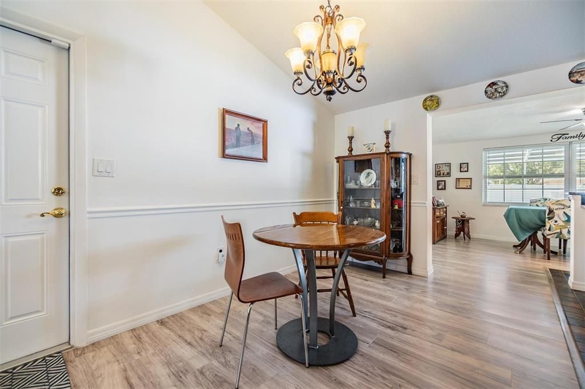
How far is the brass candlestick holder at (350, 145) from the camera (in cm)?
355.1
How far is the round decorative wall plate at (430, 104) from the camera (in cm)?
296.9
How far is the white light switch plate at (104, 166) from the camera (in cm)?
175.2
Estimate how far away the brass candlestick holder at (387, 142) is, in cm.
321.1
